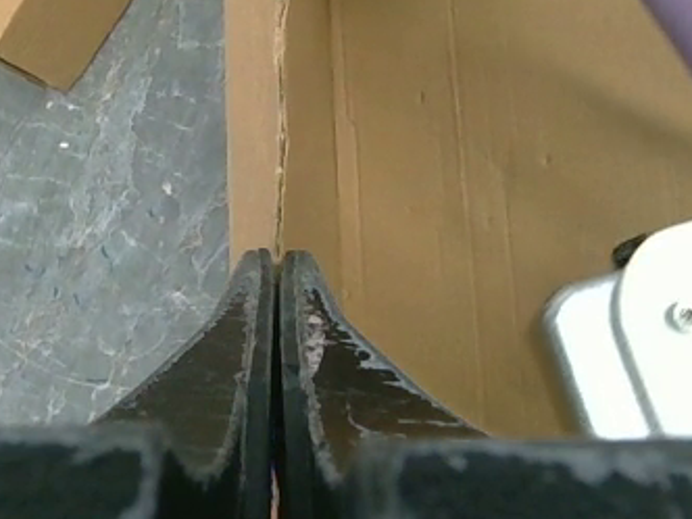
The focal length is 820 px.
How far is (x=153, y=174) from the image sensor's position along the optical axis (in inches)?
15.99

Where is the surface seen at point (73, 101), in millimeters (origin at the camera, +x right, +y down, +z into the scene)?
(-147, -85, 424)

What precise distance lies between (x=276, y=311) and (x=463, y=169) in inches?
10.30

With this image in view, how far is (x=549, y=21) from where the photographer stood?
0.36m

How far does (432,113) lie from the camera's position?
0.37m

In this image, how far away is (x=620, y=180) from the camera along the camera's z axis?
347mm

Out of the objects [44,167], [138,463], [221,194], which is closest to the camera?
[138,463]

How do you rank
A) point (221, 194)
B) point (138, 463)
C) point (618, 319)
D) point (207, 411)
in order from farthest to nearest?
point (221, 194)
point (618, 319)
point (207, 411)
point (138, 463)

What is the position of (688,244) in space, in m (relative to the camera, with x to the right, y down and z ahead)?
(0.055, -0.003, 0.136)

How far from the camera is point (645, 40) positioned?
35.1cm

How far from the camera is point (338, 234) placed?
0.37m

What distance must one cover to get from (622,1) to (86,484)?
36.8cm

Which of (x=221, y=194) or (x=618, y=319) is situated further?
(x=221, y=194)

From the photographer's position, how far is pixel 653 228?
13.44 inches

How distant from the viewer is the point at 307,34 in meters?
0.33

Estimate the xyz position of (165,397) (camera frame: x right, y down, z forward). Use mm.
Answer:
(-19, 14, 85)

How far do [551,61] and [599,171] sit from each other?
5.4 centimetres

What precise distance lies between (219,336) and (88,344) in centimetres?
32.3

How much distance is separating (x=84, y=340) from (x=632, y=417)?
1.057ft

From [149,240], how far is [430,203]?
0.14 m

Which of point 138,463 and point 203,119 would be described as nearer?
point 138,463

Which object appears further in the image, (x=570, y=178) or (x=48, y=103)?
(x=48, y=103)

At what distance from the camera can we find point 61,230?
16.38 inches
